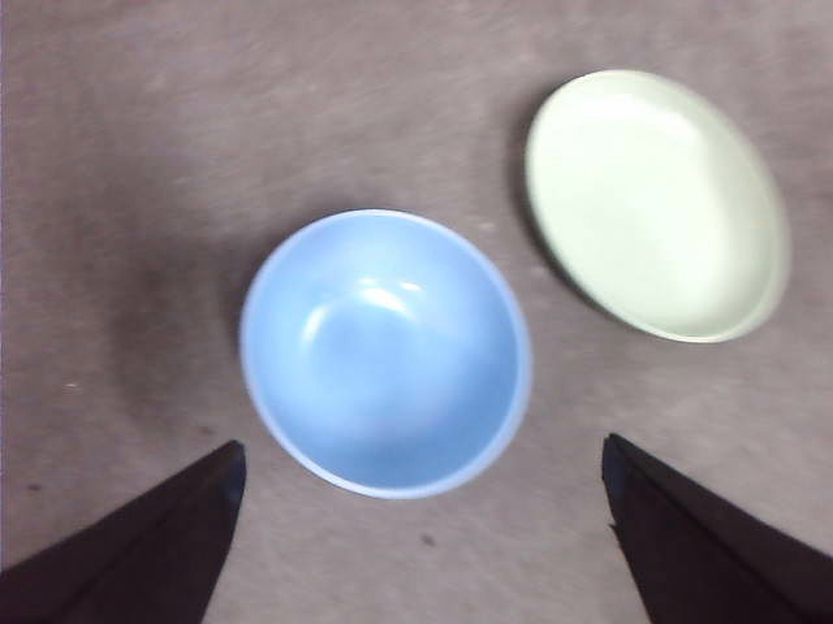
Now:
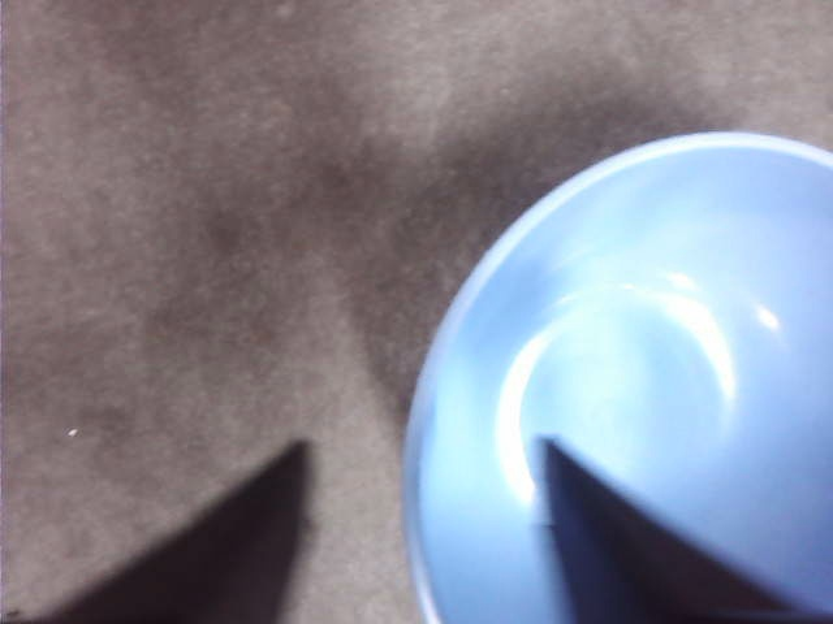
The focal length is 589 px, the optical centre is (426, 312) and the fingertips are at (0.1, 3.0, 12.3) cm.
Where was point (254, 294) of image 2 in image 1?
[169, 312]
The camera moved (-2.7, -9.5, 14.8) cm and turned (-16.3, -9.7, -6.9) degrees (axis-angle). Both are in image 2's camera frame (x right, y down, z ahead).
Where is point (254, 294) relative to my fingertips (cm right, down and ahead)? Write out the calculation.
Match in image 1: (169, 312)
Lens distortion: small
Without the rotation = (169, 312) rotated by (16.3, 9.7, 6.9) degrees = (284, 119)
Shift in y = 119 − 294 = -175 px
Pixels from centre = 119 − 312 = -193 px
Depth = (focal length × move down − pixels from centre × move ahead) ÷ shift = (589 × (-9.5) − (-193) × 14.8) ÷ (-175) = (-5595.5 − (-2856.4)) ÷ (-175) = -2739.1 ÷ (-175) = 15.7 cm
Right of the camera = (x − centre x) × depth ÷ focal length = (254 − 426) × 15.7 ÷ 589 = -4.6 cm
Down from the camera = (y − centre y) × depth ÷ focal length = (294 − 312) × 15.7 ÷ 589 = -0.5 cm
Offset = (right, down, depth) − fingertips = (-4.6, -0.5, 15.7) − (0.1, 3.0, 12.3) = (-4.7, -3.5, 3.4) cm
Would the fingertips close on that exact spot? no
